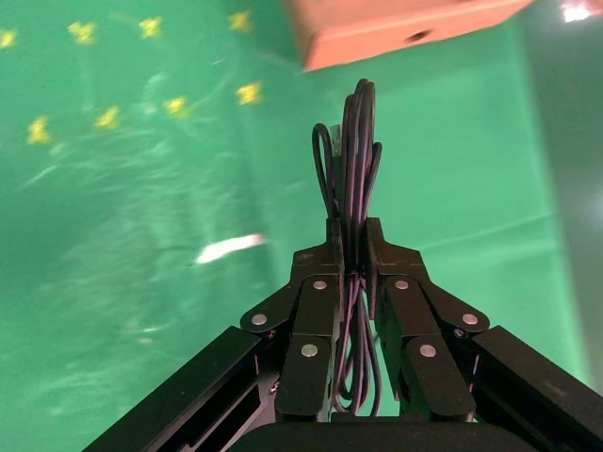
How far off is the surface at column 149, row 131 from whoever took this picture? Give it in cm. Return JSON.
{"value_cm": 29.7}
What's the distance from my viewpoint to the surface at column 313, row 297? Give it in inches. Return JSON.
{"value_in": 4.3}
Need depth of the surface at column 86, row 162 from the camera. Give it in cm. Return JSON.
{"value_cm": 28.7}
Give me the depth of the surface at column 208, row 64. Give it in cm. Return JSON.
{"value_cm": 30.9}
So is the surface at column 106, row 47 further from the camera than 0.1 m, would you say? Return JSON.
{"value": true}
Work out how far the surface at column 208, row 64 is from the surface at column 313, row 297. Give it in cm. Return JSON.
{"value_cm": 25.3}
